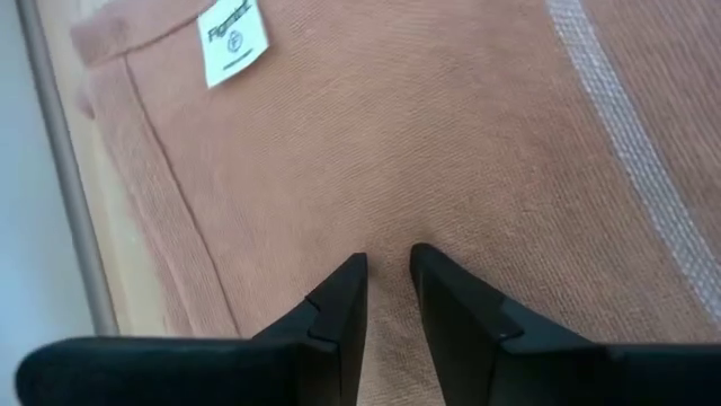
Let me know the depth of the spot at pixel 646,219. (Unit: mm) Use a full sentence. Measured from the camera, the spot at pixel 646,219 is 85 mm away.
Estimate the distance that separates the spot at pixel 646,219 and the spot at pixel 429,108. (Unit: mm) Use a full sentence. In the real scene, the spot at pixel 646,219 and the spot at pixel 429,108 are separated by 59 mm, point to point.
Tell me the distance from the camera to the spot at pixel 429,108. (Unit: mm) Use a full sentence. Judging by eye, the spot at pixel 429,108 is 102 mm from the camera.
Guess how far the spot at pixel 687,169 is from the lens. (Unit: mm) Use a full sentence. The range from the camera to the spot at pixel 687,169 is 81 mm.
Of the spot at pixel 355,290 and the spot at pixel 439,157, which one is farther from the camera? Use a full sentence. Between the spot at pixel 439,157 and the spot at pixel 355,290, the more distant from the lens is the spot at pixel 439,157.
